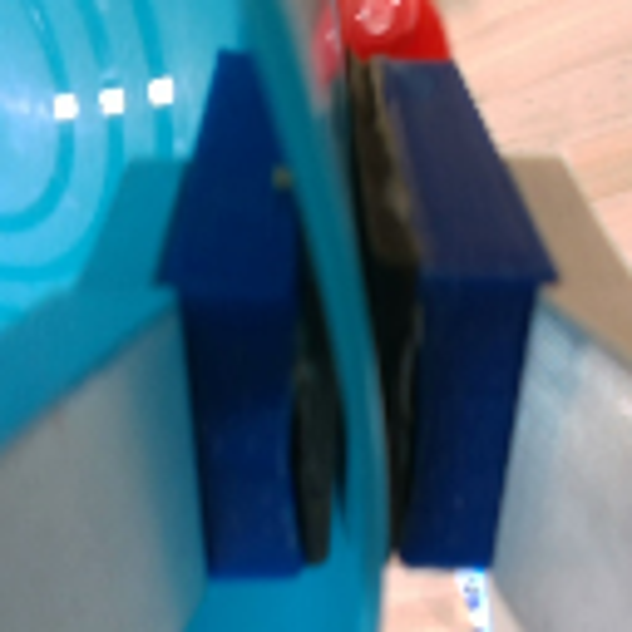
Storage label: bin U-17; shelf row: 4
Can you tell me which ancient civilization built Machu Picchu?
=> The Inca
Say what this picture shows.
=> It shows a close-up of a gripper with dark blue finger pads straddling the edge of a turquoise container over a light wood-like surface.
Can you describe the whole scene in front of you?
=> My two gripper fingers, with dark blue pads, are on either side of the wall of a turquoise container. The container's inside, with curved ridges and bright reflections, is on the left, and a light wood-like surface is on the right. Something shiny and red is partly visible near the top.
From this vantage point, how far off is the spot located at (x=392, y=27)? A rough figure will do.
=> approximately 35 centimetres
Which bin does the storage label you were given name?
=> Bin U-17
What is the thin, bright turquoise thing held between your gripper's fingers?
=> It looks like the wall of a turquoise plastic container, such as a bowl or basin.
